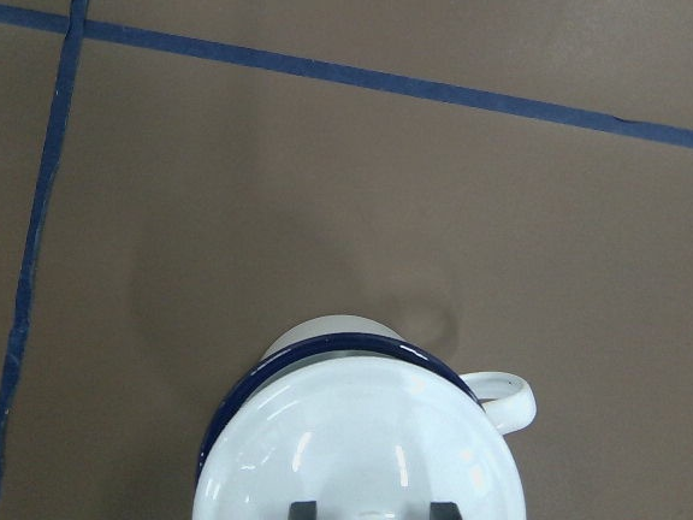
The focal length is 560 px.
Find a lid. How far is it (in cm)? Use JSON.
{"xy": [360, 448], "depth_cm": 16.3}
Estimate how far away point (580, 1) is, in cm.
30.3
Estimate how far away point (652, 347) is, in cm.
30.4
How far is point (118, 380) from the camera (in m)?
0.30
